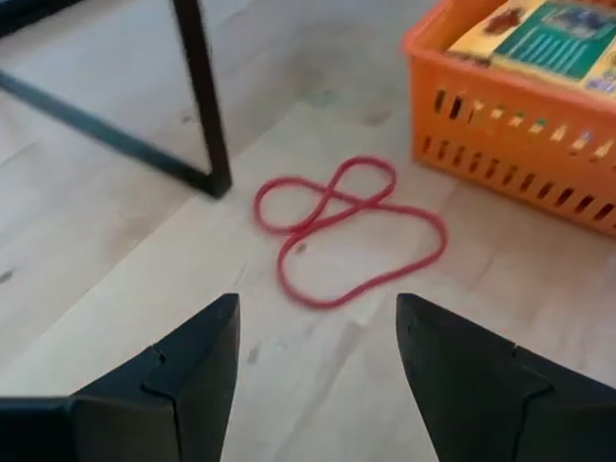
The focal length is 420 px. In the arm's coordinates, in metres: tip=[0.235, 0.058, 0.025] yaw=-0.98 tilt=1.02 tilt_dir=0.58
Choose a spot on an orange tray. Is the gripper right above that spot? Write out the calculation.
Orange tray: at (578, 154)
Spot straight below the gripper: (305, 369)
Offset right in the picture ≈ 0.099 m
Offset up in the picture ≈ 0.064 m
Picture right, in the arm's axes = (cos(yaw), sin(yaw)) = (cos(-0.98), sin(-0.98)) = (0.557, -0.830)
Picture up, in the arm's axes = (-sin(yaw), cos(yaw)) = (0.830, 0.557)
Move = offset right × picture right + offset up × picture up = 0.099 × (0.557, -0.830) + 0.064 × (0.830, 0.557) = (0.108, -0.047) m
Target = tip + move = (0.235, 0.058) + (0.108, -0.047) = (0.343, 0.011) m
Distance to move = √(0.108² + (-0.047)²) = 0.118 m
Lined up (within 0.02 m)? 0.118 ≥ 0.02, so no
